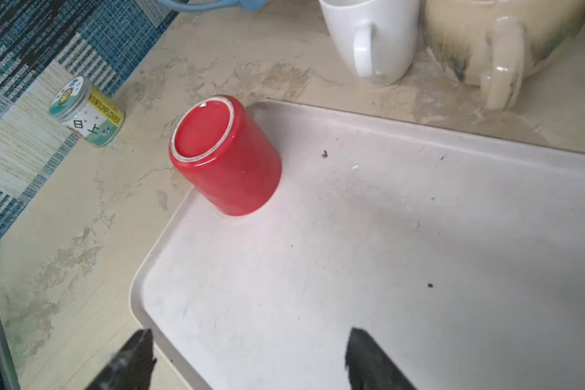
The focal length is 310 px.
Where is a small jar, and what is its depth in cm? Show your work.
Position in the image: (83, 108)
Edges: (75, 131), (101, 92)
Size in pixels = √((101 − 75)² + (131 − 92)²) = 47 px
Physical size ≈ 7.5 cm
Depth = focal length × physical size ÷ size in pixels = 310 × 7.5 ÷ 47 = 49.5 cm
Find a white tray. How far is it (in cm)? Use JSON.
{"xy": [541, 345], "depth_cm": 17.6}
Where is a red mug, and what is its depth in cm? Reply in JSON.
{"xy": [223, 153], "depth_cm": 26.6}
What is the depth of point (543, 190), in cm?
21.1
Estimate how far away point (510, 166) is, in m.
0.228
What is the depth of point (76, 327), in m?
0.361
